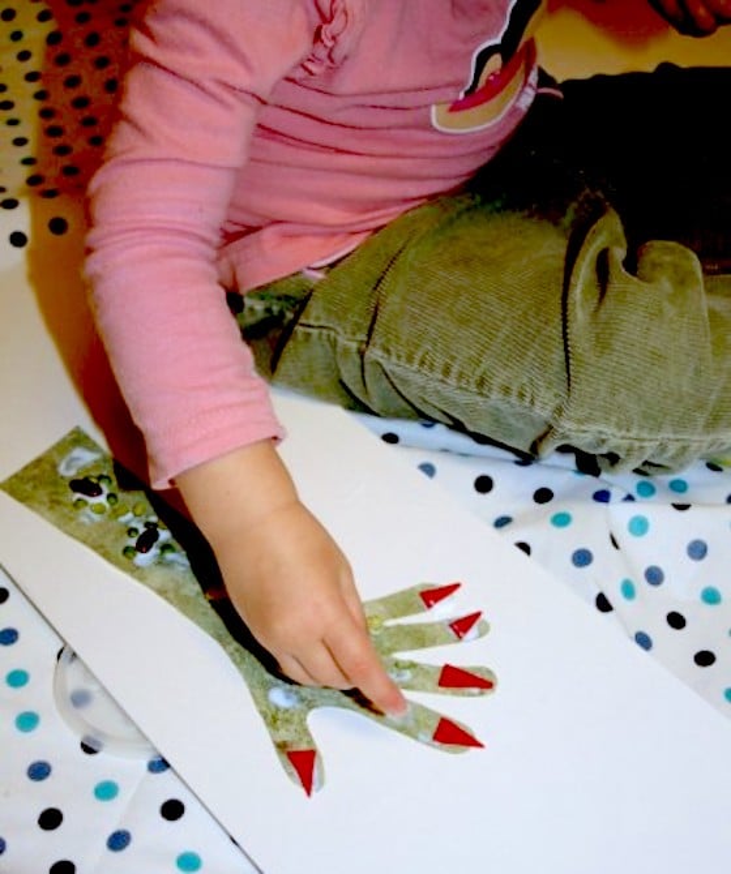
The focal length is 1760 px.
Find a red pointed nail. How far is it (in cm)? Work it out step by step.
Position in the image: (462, 678)
Opposite edges: (439, 676), (494, 684)
Size in pixels = √((494 − 439)² + (684 − 676)²) = 56 px
Actual size ≈ 2.5 cm
Depth = focal length × actual size / size in pixels = 1760 × 2.5 / 56 = 78.6 cm
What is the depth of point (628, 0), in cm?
110.3
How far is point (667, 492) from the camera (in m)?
0.889
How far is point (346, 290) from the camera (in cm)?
86.0
